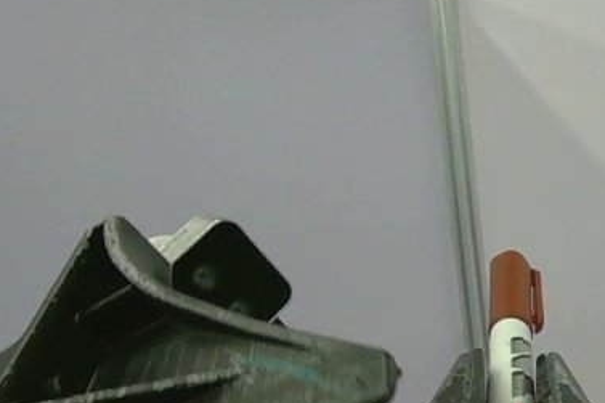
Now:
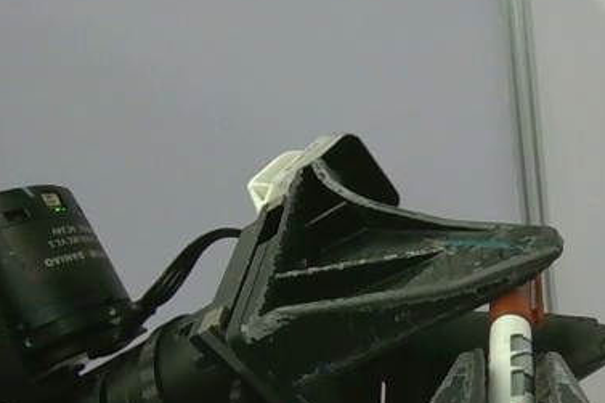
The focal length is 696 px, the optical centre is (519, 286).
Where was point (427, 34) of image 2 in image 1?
[364, 111]
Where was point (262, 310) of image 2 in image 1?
moved
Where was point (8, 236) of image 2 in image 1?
moved
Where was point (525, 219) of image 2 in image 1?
[462, 289]
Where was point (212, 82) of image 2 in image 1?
[146, 160]
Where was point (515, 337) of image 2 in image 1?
moved
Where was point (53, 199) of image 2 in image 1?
moved
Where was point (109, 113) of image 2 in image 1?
[37, 192]
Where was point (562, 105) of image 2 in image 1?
[497, 178]
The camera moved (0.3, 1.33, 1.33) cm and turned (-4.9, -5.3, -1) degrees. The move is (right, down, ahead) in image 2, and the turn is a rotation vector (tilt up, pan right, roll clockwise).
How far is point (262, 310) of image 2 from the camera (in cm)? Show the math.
In image 1: it moved, so can't triangulate
Depth ≈ 18.1 cm
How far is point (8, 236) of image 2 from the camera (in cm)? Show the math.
In image 1: it moved, so can't triangulate
Depth ≈ 22.6 cm
